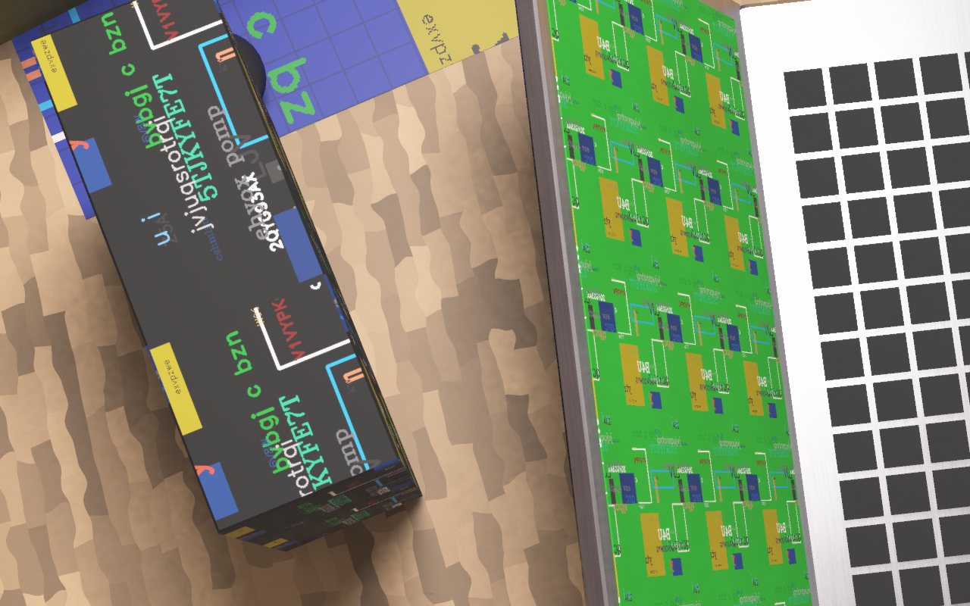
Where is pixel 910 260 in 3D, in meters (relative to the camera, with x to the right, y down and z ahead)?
(0.175, -0.018, 0.849)

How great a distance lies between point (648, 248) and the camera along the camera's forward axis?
0.734 m

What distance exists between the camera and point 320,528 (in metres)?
0.792

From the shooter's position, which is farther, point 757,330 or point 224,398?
point 757,330

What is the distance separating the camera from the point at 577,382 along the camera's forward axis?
26.27 inches

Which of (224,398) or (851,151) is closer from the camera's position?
(224,398)

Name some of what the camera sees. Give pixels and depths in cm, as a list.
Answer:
- box (224, 273): 64.8 cm

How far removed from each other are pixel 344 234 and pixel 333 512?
0.532 ft

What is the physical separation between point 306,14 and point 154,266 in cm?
25.7

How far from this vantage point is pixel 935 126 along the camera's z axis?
858 mm

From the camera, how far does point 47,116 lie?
872 mm

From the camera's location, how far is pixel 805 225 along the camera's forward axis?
2.794 feet

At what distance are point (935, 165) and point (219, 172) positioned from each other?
338mm

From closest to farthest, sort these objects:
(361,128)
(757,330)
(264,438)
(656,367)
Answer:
(264,438) < (656,367) < (757,330) < (361,128)

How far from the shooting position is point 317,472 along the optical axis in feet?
2.095

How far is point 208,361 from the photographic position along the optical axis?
2.111 feet

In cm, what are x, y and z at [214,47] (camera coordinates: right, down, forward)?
(-8.6, -8.1, 65.8)

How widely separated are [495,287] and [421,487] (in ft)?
0.290
